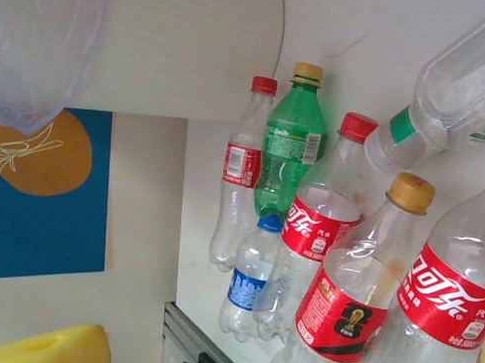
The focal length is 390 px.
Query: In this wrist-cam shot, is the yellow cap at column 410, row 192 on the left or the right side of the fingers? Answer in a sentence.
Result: The yellow cap at column 410, row 192 lies to the gripper's right.
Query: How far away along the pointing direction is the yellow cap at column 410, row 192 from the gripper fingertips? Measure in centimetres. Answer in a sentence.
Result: Along the gripper's pointing direction, the yellow cap at column 410, row 192 lies ahead of the fingertips by 17.6 centimetres.
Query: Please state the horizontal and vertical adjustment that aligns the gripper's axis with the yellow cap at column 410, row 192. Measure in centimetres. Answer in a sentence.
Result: It's 7.9 centimetres right and 4.1 centimetres down in the gripper's frame.
